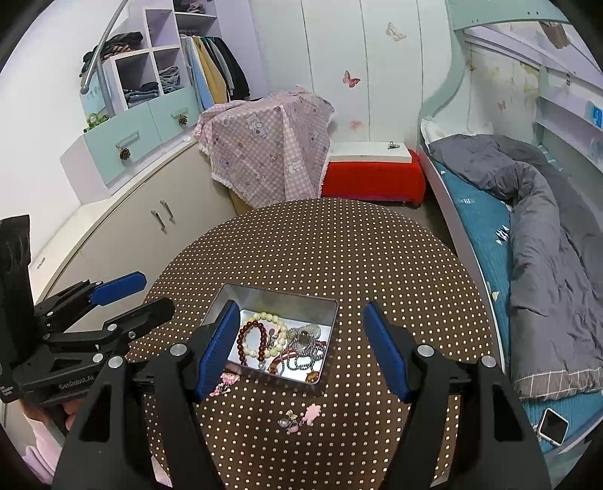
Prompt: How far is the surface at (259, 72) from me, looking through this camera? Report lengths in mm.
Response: It's 1286 millimeters away.

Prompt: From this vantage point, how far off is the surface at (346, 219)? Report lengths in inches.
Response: The camera is 16.9 inches from the surface at (346, 219).

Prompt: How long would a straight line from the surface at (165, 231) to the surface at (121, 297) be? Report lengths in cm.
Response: roughly 83.8 centimeters

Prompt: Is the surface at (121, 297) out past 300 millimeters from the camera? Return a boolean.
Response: false

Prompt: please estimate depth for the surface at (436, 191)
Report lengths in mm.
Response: The depth is 1151 millimeters.

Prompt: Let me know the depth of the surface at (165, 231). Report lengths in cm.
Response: The camera is 87.7 centimeters from the surface at (165, 231).

